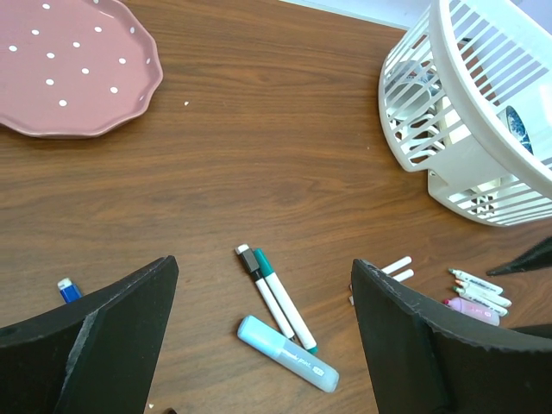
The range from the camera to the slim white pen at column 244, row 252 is 345 mm.
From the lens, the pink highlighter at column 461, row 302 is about 458 mm away.
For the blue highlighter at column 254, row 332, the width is 22 mm.
